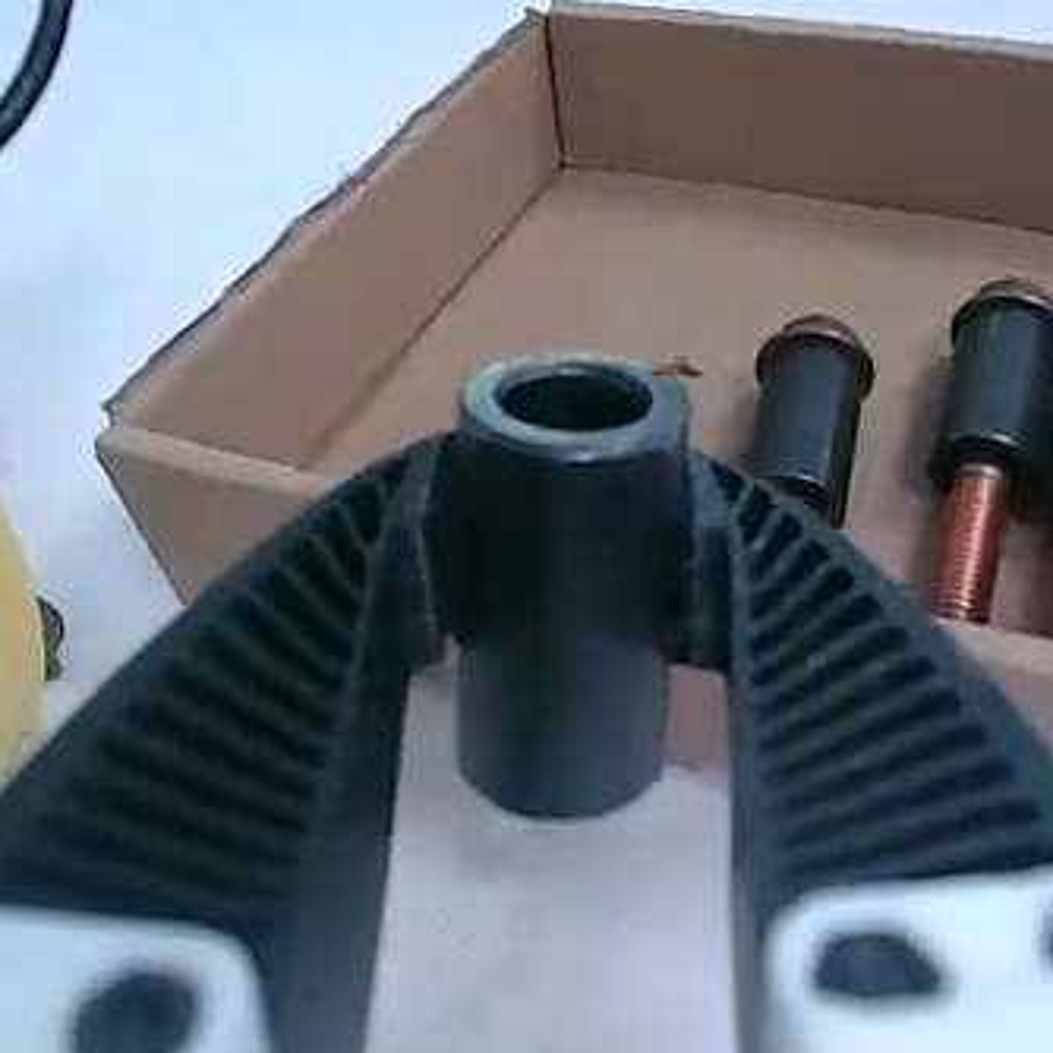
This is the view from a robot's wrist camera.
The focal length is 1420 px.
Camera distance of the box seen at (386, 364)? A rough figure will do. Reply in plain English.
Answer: 11 inches, roughly.
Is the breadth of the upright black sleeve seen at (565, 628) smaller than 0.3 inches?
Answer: Nope.
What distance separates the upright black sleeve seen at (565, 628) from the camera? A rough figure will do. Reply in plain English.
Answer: That's 5 inches.
